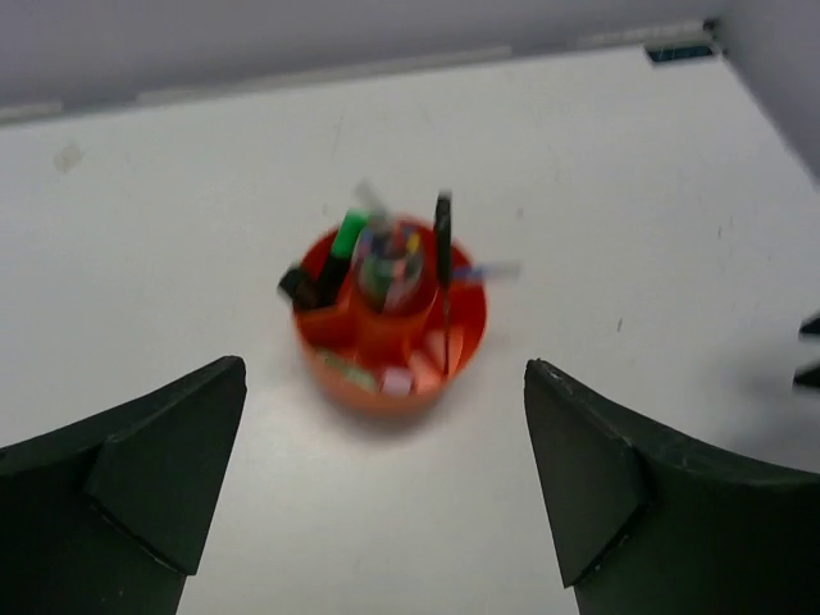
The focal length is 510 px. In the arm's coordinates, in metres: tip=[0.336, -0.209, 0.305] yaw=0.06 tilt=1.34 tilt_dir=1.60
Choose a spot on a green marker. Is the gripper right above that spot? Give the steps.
Green marker: pixel (349, 236)
Going straight down, the gripper lands at: (345, 486)
Offset right in the picture ~ -0.010 m
Offset up in the picture ~ 0.168 m
Picture right, in the arm's axes = (cos(yaw), sin(yaw)) = (cos(0.06), sin(0.06)) = (0.998, 0.060)
Picture up, in the arm's axes = (-sin(yaw), cos(yaw)) = (-0.060, 0.998)
Move = offset right * picture right + offset up * picture up = -0.010 * (0.998, 0.060) + 0.168 * (-0.060, 0.998) = (-0.020, 0.167) m
New position = tip + move = (0.336, -0.209) + (-0.020, 0.167) = (0.316, -0.042) m
Distance to move = sqrt((-0.020)**2 + 0.167**2) = 0.168 m
Lined up (within 0.02 m)? 0.168 >= 0.02, so no
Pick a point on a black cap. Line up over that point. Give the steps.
Black cap: pixel (301, 286)
Going straight down, the gripper lands at: (345, 486)
Offset right in the picture ~ -0.042 m
Offset up in the picture ~ 0.124 m
Picture right, in the arm's axes = (cos(yaw), sin(yaw)) = (cos(0.06), sin(0.06)) = (0.998, 0.060)
Picture up, in the arm's axes = (-sin(yaw), cos(yaw)) = (-0.060, 0.998)
Move = offset right * picture right + offset up * picture up = -0.042 * (0.998, 0.060) + 0.124 * (-0.060, 0.998) = (-0.049, 0.121) m
New position = tip + move = (0.336, -0.209) + (-0.049, 0.121) = (0.287, -0.088) m
Distance to move = sqrt((-0.049)**2 + 0.121**2) = 0.131 m
Lined up before moving (within 0.02 m)? 0.131 >= 0.02, so no
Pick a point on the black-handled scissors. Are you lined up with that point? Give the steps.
Black-handled scissors: pixel (442, 245)
Going straight down, the gripper lands at: (345, 486)
Offset right in the picture ~ 0.054 m
Offset up in the picture ~ 0.143 m
Picture right, in the arm's axes = (cos(yaw), sin(yaw)) = (cos(0.06), sin(0.06)) = (0.998, 0.060)
Picture up, in the arm's axes = (-sin(yaw), cos(yaw)) = (-0.060, 0.998)
Move = offset right * picture right + offset up * picture up = 0.054 * (0.998, 0.060) + 0.143 * (-0.060, 0.998) = (0.045, 0.146) m
New position = tip + move = (0.336, -0.209) + (0.045, 0.146) = (0.381, -0.063) m
Distance to move = sqrt(0.045**2 + 0.146**2) = 0.153 m
Lined up (within 0.02 m)? 0.153 >= 0.02, so no
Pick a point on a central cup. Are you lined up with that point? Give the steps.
Central cup: pixel (391, 263)
Going straight down, the gripper lands at: (345, 486)
Offset right in the picture ~ 0.020 m
Offset up in the picture ~ 0.132 m
Picture right, in the arm's axes = (cos(yaw), sin(yaw)) = (cos(0.06), sin(0.06)) = (0.998, 0.060)
Picture up, in the arm's axes = (-sin(yaw), cos(yaw)) = (-0.060, 0.998)
Move = offset right * picture right + offset up * picture up = 0.020 * (0.998, 0.060) + 0.132 * (-0.060, 0.998) = (0.012, 0.133) m
New position = tip + move = (0.336, -0.209) + (0.012, 0.133) = (0.348, -0.076) m
Distance to move = sqrt(0.012**2 + 0.133**2) = 0.134 m
Lined up (within 0.02 m)? 0.134 >= 0.02, so no
